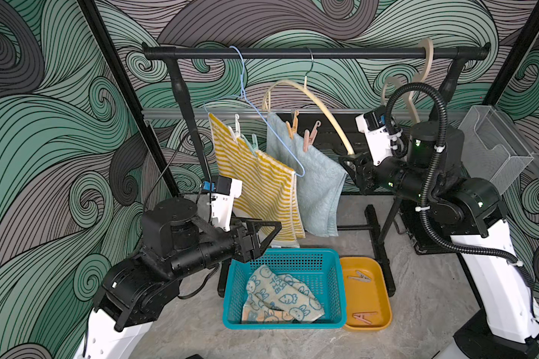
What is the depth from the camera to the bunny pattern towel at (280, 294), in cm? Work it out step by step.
Edges: (246, 294), (313, 294)
True size: about 22.0 cm
Apparent size = 313 - 246 = 67 px
Focal length: about 280 px
Depth = focal length * true size / apparent size = 280 * 22.0 / 67 = 91.9 cm
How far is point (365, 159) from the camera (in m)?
0.500
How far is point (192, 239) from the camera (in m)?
0.394
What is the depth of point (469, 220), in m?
0.378
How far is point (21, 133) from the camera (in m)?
0.568
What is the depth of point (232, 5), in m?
0.754
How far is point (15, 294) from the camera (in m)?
0.559
